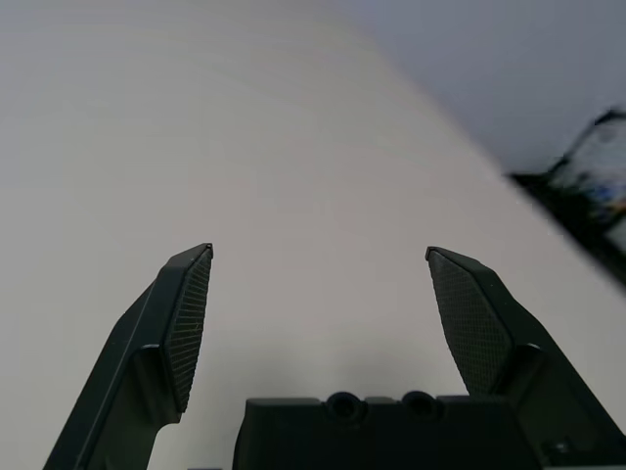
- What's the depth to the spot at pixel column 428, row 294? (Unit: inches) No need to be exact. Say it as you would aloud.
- fourteen inches
